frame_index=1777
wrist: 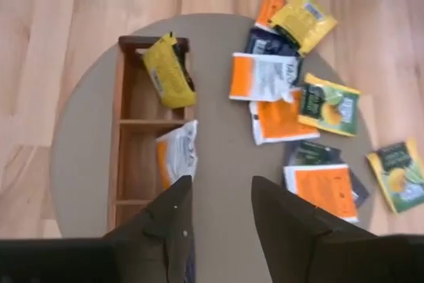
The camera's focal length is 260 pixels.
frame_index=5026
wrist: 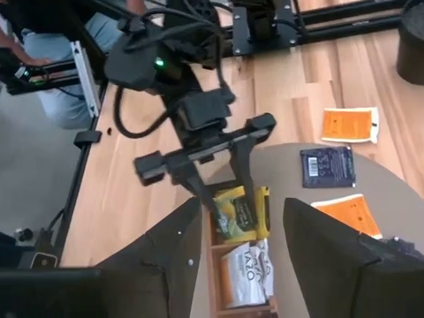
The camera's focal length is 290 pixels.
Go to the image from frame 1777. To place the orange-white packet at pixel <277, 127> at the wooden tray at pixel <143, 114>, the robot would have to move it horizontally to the left in the image.
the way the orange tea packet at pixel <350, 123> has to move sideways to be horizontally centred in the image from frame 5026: left.
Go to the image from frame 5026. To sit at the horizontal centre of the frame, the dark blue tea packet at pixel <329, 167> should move left.
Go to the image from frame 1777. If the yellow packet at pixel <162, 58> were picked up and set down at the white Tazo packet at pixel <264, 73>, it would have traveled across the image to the right.
